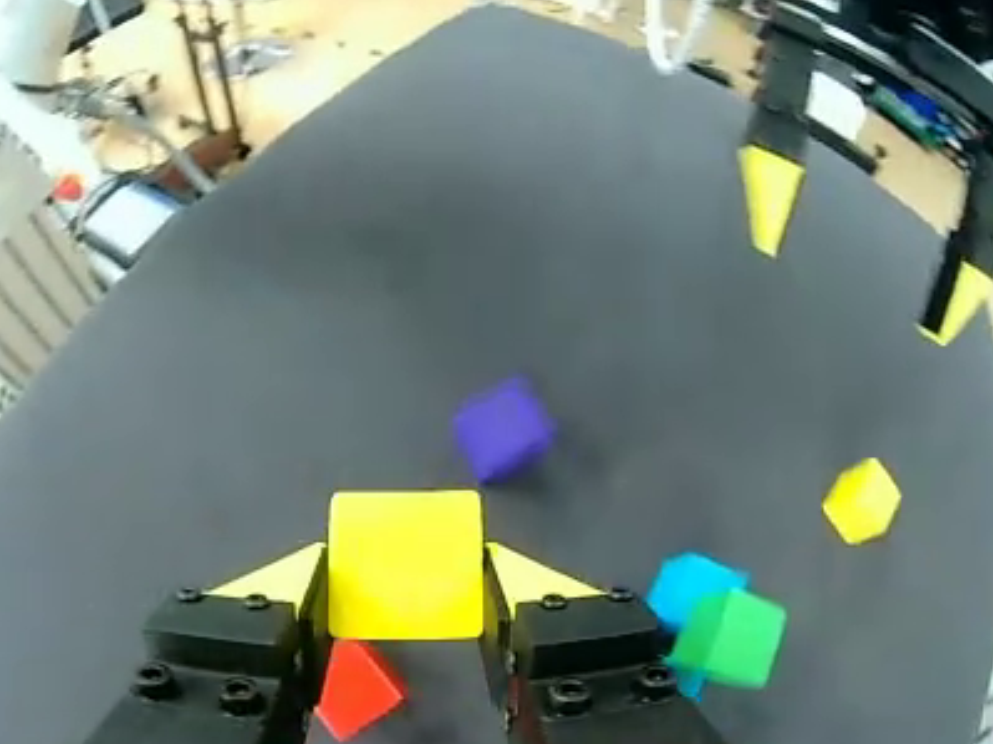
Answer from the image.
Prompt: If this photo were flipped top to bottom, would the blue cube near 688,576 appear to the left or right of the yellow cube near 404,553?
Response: right

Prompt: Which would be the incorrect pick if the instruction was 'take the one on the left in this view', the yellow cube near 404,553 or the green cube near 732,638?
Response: the green cube

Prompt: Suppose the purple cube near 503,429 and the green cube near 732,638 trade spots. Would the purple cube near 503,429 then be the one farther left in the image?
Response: no

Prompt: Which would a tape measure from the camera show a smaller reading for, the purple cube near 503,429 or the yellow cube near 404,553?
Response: the yellow cube

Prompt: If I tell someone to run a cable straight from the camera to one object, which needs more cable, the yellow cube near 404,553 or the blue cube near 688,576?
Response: the blue cube

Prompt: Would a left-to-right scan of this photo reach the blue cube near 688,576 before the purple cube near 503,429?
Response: no

